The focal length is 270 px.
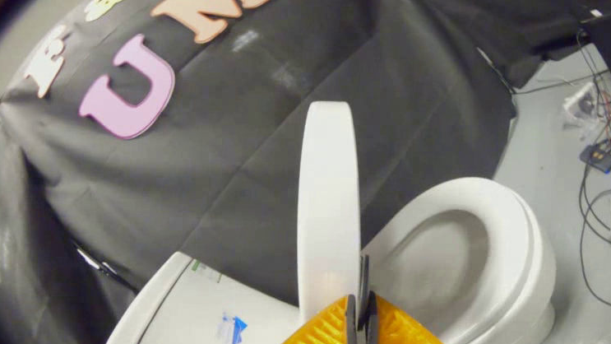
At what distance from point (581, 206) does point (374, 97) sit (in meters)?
0.669

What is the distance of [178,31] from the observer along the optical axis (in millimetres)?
642

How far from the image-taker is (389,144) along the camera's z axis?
2.502 ft

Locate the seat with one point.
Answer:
(506, 234)

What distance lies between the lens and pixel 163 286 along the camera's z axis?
36.7 centimetres

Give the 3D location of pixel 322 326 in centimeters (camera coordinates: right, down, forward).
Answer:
(0.4, 7.6, 9.9)

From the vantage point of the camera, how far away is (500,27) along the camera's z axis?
0.736 metres

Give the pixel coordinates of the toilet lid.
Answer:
(326, 202)

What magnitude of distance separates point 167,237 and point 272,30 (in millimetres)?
726

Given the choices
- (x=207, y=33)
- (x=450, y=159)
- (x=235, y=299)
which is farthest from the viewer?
(x=450, y=159)

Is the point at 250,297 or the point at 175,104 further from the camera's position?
the point at 175,104

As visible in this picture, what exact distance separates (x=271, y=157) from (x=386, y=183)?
334mm

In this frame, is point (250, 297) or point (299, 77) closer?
point (250, 297)

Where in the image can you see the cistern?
(197, 328)

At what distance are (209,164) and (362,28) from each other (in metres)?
0.668

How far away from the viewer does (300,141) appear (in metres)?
0.726

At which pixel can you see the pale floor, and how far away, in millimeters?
(551, 168), 533 millimeters

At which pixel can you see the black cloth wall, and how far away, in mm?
(321, 44), 734 mm

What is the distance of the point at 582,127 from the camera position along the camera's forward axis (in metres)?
0.471

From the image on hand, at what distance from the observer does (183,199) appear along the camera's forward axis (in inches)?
26.35

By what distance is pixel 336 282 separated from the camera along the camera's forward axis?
0.124m

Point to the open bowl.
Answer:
(444,258)

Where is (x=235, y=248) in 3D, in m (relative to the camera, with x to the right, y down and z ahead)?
(-0.195, 0.228, 0.681)
